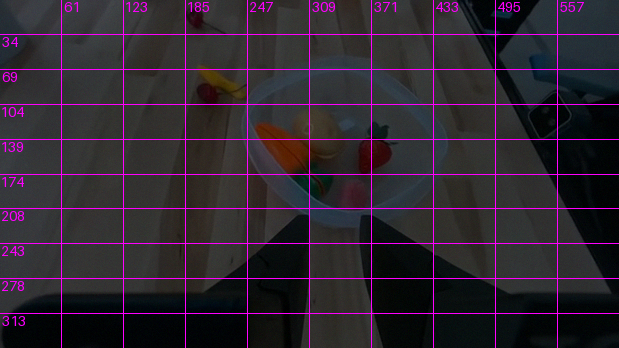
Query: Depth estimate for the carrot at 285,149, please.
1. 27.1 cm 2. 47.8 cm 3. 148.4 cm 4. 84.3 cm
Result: 1
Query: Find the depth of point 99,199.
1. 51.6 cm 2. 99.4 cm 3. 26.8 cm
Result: 3
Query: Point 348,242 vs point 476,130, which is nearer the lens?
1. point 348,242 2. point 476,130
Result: 1
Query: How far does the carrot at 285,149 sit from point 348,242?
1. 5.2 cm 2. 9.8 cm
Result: 2
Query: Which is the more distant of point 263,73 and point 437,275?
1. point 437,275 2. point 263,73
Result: 2
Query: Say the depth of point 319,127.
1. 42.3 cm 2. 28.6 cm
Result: 2
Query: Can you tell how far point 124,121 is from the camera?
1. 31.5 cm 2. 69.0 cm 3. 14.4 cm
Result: 1
